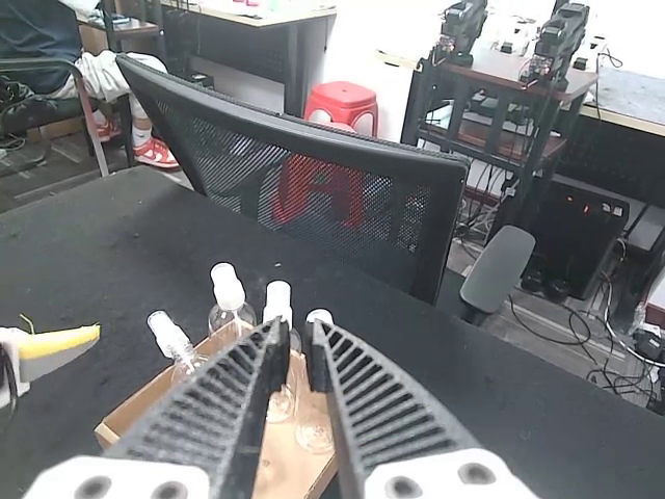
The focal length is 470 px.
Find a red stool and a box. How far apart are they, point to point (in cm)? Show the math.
Red stool: pixel (347, 103), depth ≈ 180.0 cm
Box: pixel (289, 473), depth ≈ 36.7 cm
Difference in the image plane ≈ 72.8 cm
Depth difference = 180.0 - 36.7 = 143.3 cm
Straight-line distance = √(difference in the image plane² + depth difference²) = √(72.8² + 143.3²) = 160.7 cm
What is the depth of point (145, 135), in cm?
195.1
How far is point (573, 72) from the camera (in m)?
1.14
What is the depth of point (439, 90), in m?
1.16
